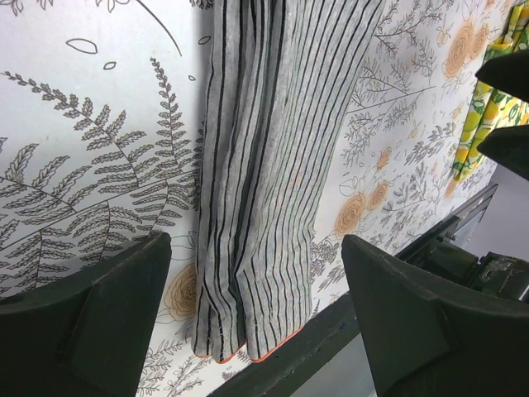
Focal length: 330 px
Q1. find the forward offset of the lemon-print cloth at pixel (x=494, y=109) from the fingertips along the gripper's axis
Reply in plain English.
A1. Roughly 226 mm ahead of the tips.

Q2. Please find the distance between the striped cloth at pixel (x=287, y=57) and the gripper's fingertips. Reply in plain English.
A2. 78 mm, roughly.

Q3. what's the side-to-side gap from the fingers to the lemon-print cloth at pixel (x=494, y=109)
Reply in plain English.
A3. That's 263 mm right.

